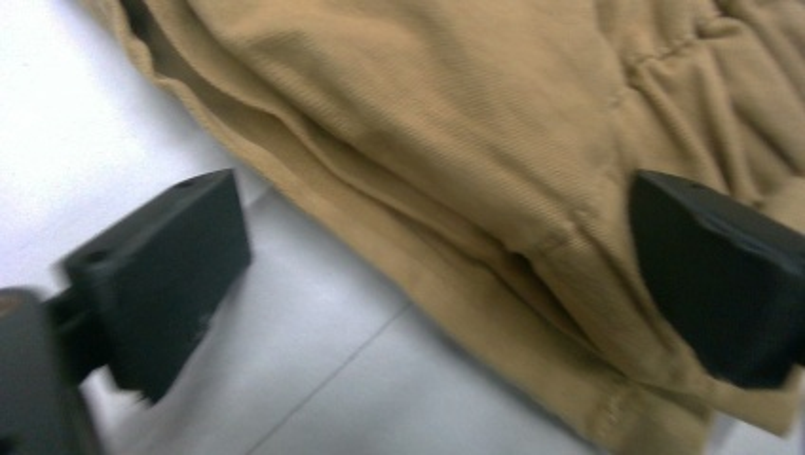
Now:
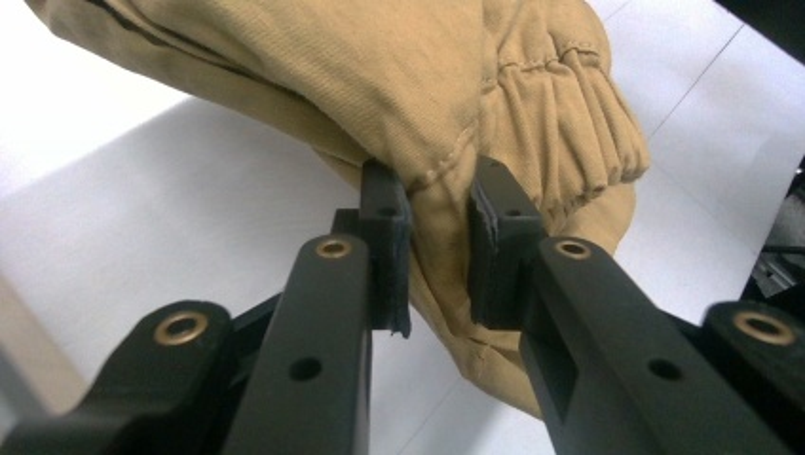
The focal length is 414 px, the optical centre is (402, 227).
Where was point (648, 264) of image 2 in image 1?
out of view
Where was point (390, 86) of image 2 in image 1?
moved
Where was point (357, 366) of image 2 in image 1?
on the gripper
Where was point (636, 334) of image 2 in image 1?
on the gripper
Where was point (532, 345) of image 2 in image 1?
on the gripper
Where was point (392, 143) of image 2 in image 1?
moved
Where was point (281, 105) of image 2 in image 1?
moved
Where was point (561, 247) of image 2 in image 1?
moved
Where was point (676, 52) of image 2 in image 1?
out of view
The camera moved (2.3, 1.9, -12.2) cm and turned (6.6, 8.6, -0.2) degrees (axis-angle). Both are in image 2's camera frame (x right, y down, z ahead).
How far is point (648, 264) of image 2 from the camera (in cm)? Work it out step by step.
In image 1: out of view, so can't triangulate
Depth by eye ≈ 25.9 cm
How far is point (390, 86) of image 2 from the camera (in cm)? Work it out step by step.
In image 1: it moved, so can't triangulate
Depth by eye ≈ 9.2 cm
